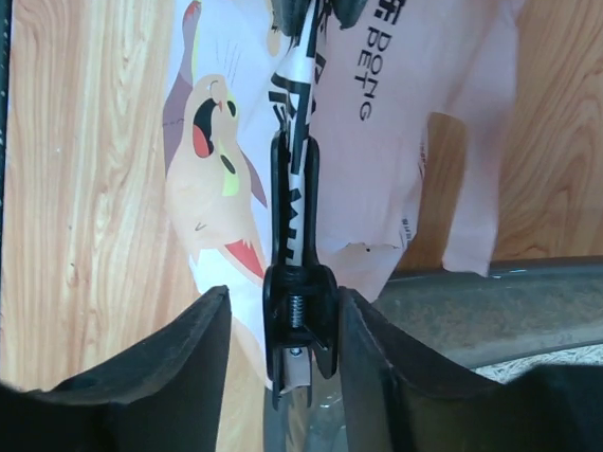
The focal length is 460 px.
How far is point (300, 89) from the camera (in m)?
0.125
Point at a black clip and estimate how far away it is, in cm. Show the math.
Pixel: (300, 299)
Endpoints: (266, 270), (327, 267)
Span in the image = √((327 - 266)² + (270 - 267)²) = 61 px
Real span ≈ 1.9 cm
Distance = focal length · real span / span in the image = 460 · 1.9 / 61 = 14.3 cm
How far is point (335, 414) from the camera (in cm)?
20.4
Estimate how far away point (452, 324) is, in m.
0.217
